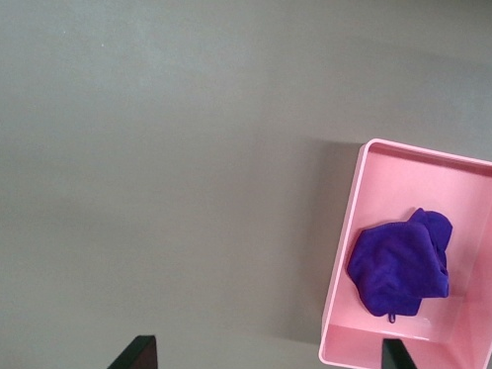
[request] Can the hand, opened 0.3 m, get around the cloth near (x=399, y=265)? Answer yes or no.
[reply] yes
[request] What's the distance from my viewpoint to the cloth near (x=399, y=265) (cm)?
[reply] 57.6 cm
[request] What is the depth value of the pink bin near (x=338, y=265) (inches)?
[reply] 20.6 in
